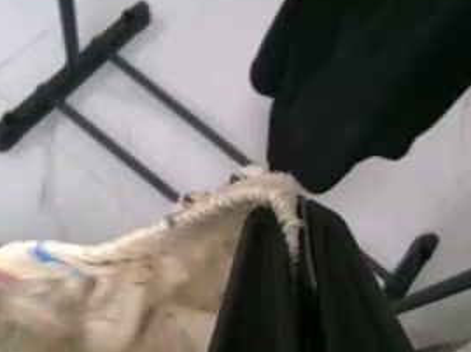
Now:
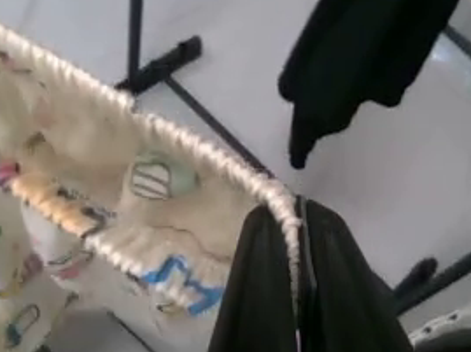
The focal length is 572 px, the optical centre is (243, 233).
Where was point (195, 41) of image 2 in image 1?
[141, 7]
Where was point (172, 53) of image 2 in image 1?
[116, 26]
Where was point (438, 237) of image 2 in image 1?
[435, 207]
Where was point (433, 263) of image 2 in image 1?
[434, 239]
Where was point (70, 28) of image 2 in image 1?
out of view
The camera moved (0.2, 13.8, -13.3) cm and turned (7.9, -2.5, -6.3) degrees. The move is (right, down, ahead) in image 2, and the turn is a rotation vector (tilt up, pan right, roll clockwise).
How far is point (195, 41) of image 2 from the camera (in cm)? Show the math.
Same point in image 1: (141, 7)
Lens distortion: small
Without the rotation = (141, 7) rotated by (-7.9, 2.5, 6.3) degrees = (190, 87)
Shift in y = 87 - 41 = 46 px
Pixels from centre = 87 - 233 = -146 px
Depth = (focal length · move down - pixels from centre · move ahead) / shift = (572 · 13.8 - (-146) · (-13.3)) / 46 = (7893.6 - 1941.8) / 46 = 5951.8 / 46 = 129.4 cm
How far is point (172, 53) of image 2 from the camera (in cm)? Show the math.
Same point in image 1: (116, 26)
Lens distortion: small
Without the rotation = (116, 26) rotated by (-7.9, 2.5, 6.3) degrees = (165, 102)
Shift in y = 102 - 53 = 49 px
Pixels from centre = 102 - 233 = -131 px
Depth = (focal length · move down - pixels from centre · move ahead) / shift = (572 · 13.8 - (-131) · (-13.3)) / 49 = (7893.6 - 1742.3) / 49 = 6151.3 / 49 = 125.5 cm
